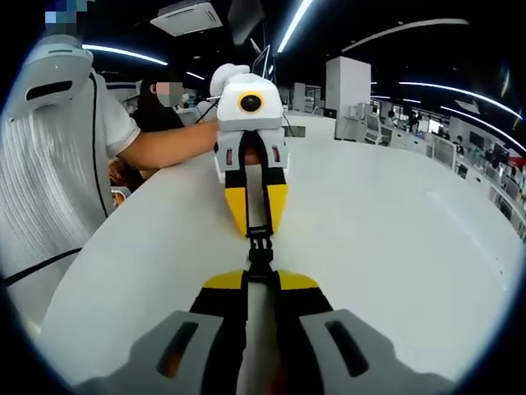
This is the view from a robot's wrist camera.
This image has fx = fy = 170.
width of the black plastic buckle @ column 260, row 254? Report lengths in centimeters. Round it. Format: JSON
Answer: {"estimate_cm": 2}
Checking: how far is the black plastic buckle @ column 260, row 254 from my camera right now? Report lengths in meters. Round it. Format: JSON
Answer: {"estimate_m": 0.15}
